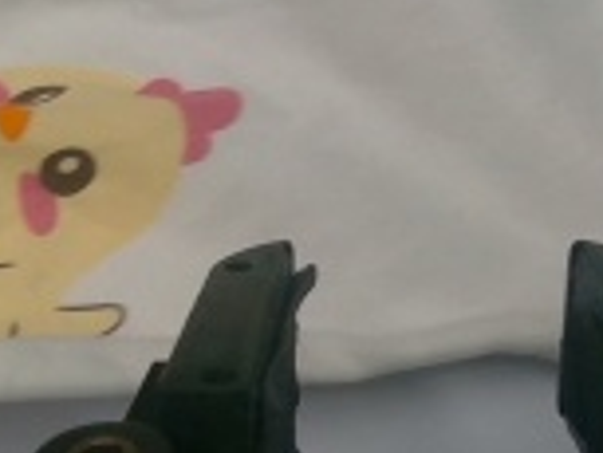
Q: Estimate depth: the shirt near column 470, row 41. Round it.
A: 20 centimetres
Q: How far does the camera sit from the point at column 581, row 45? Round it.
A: 21 centimetres
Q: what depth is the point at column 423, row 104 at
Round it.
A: 20 centimetres
